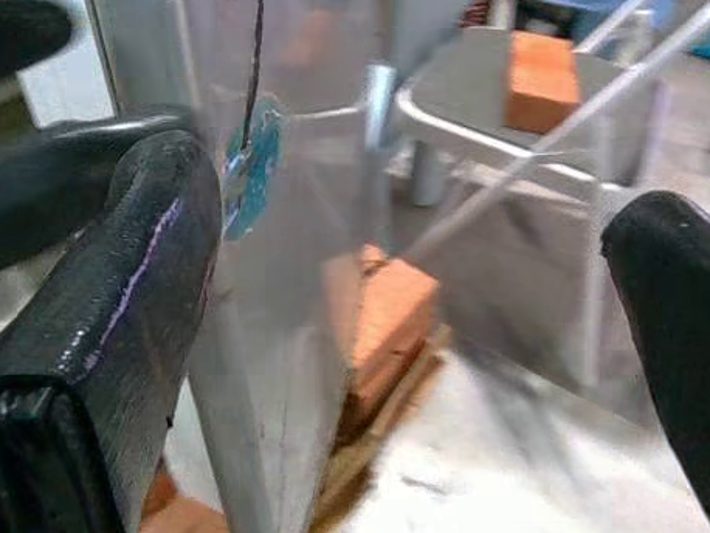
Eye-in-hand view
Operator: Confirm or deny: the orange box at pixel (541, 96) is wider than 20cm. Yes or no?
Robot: no
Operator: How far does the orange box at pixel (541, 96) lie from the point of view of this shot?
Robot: roughly 33.8in
